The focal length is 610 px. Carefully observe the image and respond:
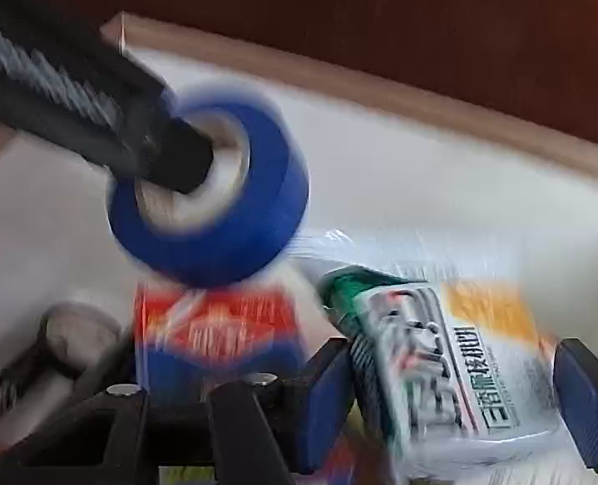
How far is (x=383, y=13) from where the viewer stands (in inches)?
9.25

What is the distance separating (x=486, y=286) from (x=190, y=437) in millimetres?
82

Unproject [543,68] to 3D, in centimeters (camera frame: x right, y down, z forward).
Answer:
(9.7, -7.1, 23.0)

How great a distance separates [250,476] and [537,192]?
0.698 ft

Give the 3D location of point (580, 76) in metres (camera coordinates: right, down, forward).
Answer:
(0.112, -0.068, 0.227)

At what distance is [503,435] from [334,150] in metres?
0.171

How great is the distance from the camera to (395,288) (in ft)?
0.451

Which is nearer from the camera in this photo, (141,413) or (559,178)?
(141,413)

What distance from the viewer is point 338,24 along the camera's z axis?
243 millimetres

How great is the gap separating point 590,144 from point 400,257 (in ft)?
0.465

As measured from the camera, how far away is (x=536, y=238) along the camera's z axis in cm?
26.3

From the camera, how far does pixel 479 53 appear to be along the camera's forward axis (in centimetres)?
23.4

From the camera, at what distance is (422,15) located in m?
0.231

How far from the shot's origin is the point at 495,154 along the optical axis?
246 millimetres

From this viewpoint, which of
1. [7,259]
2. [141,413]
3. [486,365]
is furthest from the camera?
[7,259]

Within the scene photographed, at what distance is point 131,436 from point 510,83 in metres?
0.211

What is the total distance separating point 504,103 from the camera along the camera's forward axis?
243mm

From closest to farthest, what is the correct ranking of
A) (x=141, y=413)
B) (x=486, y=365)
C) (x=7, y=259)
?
(x=141, y=413) < (x=486, y=365) < (x=7, y=259)

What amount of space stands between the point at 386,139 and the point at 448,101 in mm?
31

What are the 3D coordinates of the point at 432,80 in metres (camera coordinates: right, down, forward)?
(0.054, -0.067, 0.246)

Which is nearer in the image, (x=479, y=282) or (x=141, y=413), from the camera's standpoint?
(x=141, y=413)

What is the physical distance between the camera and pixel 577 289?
0.273m
